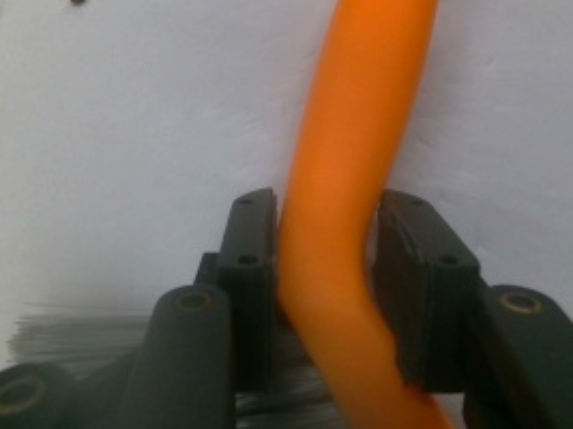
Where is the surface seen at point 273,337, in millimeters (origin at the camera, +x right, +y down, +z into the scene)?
(-2, 20, 74)

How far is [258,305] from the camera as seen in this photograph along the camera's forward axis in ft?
0.238

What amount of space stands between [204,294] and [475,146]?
3.23 inches

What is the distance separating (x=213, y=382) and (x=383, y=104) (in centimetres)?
5.9

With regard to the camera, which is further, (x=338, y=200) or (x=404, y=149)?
(x=404, y=149)

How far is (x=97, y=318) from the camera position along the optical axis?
109 millimetres

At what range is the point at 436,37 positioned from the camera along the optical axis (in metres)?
0.128

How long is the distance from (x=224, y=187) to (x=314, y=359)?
52 millimetres

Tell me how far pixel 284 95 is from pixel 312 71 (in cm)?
1.1

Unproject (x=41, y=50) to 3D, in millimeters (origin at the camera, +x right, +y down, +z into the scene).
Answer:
(-72, -48, 135)

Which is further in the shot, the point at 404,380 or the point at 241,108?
the point at 241,108

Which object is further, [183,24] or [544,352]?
[183,24]

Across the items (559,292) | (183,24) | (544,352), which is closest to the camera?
(544,352)

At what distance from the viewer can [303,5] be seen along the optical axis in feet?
0.441

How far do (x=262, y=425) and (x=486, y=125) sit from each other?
0.090 meters

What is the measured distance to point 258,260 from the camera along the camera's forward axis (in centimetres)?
7.4

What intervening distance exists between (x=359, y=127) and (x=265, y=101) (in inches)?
1.79

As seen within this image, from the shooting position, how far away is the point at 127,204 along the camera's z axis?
0.388 feet

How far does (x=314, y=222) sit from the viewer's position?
3.42 inches

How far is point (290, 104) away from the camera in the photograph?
0.409 ft

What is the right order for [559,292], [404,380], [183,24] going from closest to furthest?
[404,380]
[559,292]
[183,24]

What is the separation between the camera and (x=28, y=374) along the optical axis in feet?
0.190

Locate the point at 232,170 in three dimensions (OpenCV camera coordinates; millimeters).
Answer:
(-14, -11, 119)
